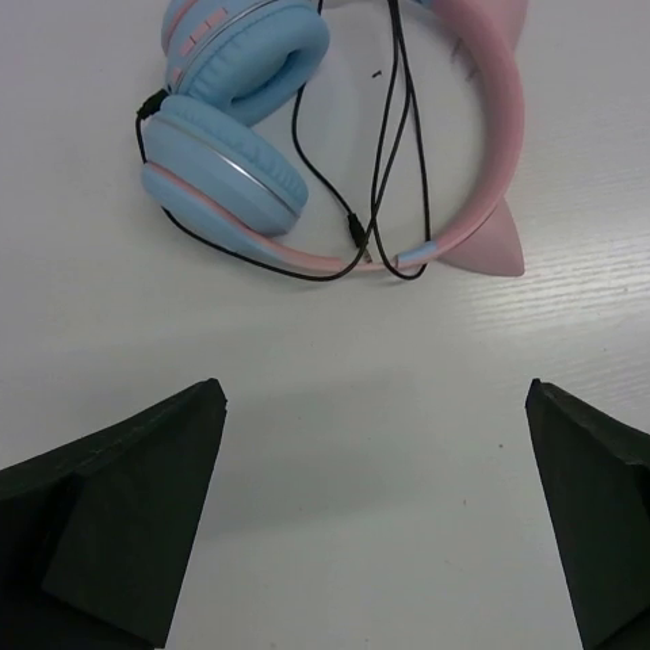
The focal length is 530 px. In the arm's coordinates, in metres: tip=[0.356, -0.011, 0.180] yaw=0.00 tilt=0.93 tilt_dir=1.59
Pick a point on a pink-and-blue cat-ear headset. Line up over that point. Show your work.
Pink-and-blue cat-ear headset: at (240, 54)
Spot straight below the gripper: (394, 372)
Gap right in the image ≈ -0.069 m
Gap up in the image ≈ 0.155 m
Image right, in the arm's axes = (cos(yaw), sin(yaw)) = (cos(0.00), sin(0.00)) = (1.000, 0.000)
Image up, in the arm's axes = (-sin(yaw), cos(yaw)) = (0.000, 1.000)
Move = gap right × image right + gap up × image up = -0.069 × (1.000, 0.000) + 0.155 × (0.000, 1.000) = (-0.069, 0.155) m
Goal = tip + move = (0.356, -0.011) + (-0.069, 0.155) = (0.287, 0.144) m
Distance to move = √((-0.069)² + 0.155²) = 0.170 m
Lined up before moving (within 0.02 m)? 0.170 ≥ 0.02, so no
